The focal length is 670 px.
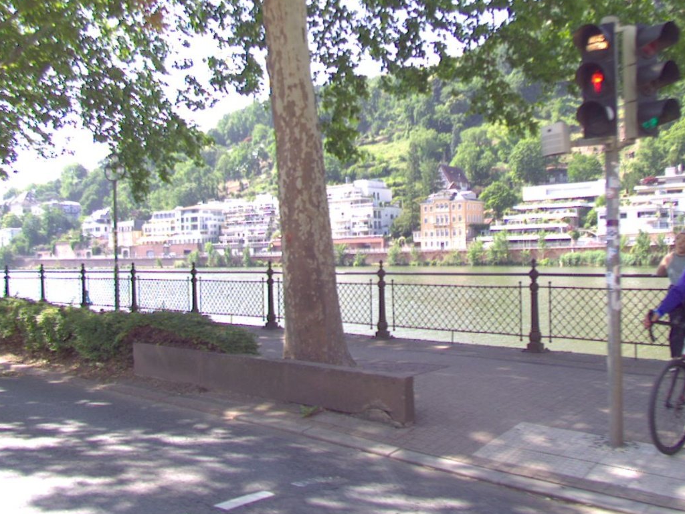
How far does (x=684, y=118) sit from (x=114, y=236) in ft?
45.0

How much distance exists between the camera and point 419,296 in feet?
35.8

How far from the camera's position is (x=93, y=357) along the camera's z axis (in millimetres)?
9586

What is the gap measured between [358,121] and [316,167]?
485 centimetres

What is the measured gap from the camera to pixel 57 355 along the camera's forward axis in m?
10.2

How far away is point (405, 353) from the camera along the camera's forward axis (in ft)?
33.5

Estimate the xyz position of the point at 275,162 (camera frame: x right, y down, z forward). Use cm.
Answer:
(-82, -113, 818)

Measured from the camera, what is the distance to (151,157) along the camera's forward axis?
57.4 feet

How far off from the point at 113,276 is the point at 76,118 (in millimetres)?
6111

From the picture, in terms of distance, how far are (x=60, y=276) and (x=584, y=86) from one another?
17.1 meters

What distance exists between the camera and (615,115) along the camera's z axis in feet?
16.2

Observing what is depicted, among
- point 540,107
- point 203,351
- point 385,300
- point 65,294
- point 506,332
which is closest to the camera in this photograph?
point 203,351

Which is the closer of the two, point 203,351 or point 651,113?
point 651,113

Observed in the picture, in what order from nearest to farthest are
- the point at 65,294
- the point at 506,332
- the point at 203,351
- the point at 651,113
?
the point at 651,113 < the point at 203,351 < the point at 506,332 < the point at 65,294

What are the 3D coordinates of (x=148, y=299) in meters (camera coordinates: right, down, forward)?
(-4.63, 0.98, 15.92)

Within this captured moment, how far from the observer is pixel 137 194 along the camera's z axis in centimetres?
1857

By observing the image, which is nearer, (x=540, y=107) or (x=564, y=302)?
(x=564, y=302)

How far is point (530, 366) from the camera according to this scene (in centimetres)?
868

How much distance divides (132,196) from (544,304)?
42.2 feet

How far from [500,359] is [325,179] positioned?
347 cm

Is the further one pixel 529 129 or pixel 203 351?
pixel 529 129

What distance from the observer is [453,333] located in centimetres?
1049

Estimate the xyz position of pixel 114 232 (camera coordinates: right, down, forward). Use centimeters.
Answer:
(-545, -57, 1599)
